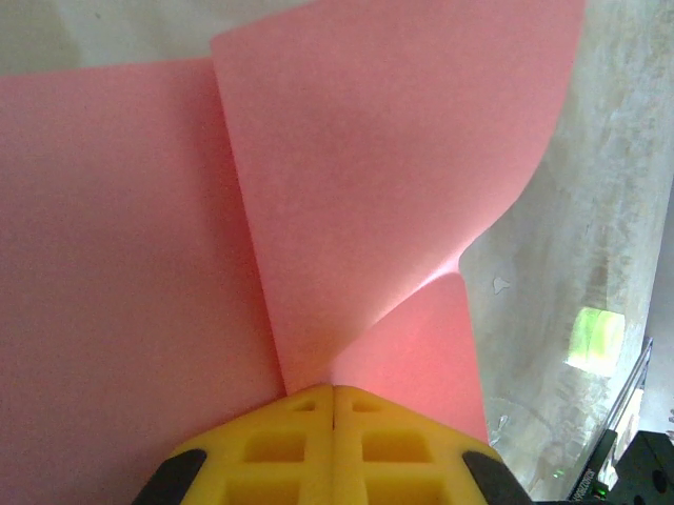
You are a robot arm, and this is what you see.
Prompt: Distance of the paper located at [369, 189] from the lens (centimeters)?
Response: about 8.7 cm

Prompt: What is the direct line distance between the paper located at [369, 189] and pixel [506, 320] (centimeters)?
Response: about 11.1 cm

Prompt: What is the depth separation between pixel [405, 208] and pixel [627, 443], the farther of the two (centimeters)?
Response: about 39.7 cm

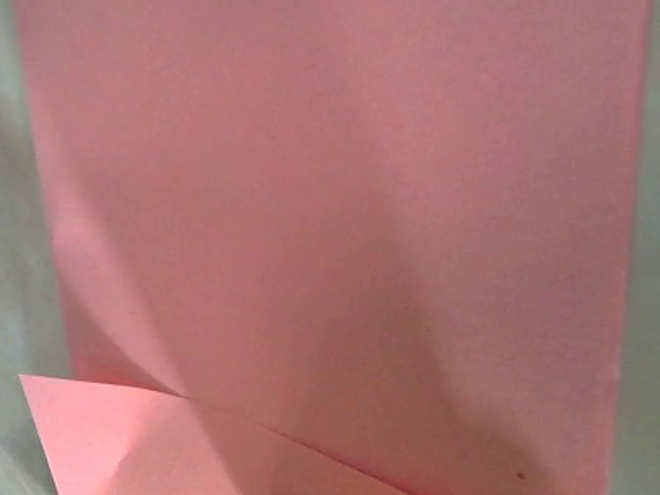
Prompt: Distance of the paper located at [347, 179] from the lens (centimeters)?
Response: about 7.2 cm

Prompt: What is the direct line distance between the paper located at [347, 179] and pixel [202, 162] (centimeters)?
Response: about 2.5 cm

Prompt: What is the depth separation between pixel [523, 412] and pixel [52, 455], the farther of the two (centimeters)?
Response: about 7.1 cm

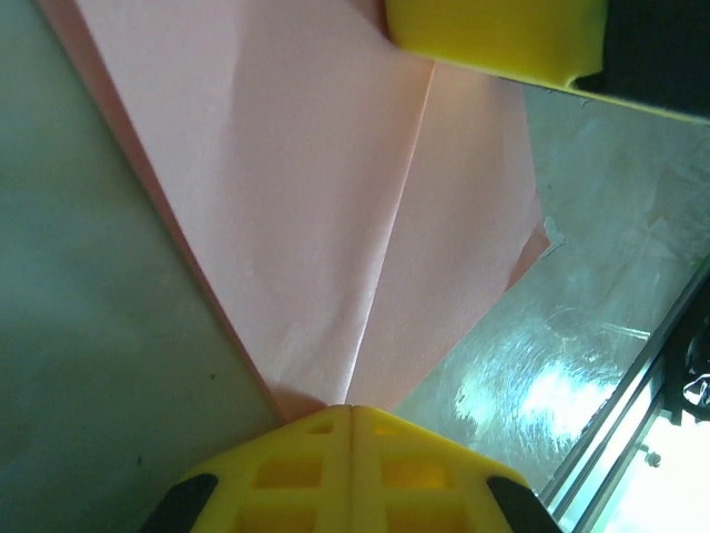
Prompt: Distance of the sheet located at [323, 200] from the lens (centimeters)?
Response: about 8.3 cm

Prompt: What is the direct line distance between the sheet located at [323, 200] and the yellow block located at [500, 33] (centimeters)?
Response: about 4.0 cm

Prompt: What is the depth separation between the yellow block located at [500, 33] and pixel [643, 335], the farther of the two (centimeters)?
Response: about 15.7 cm

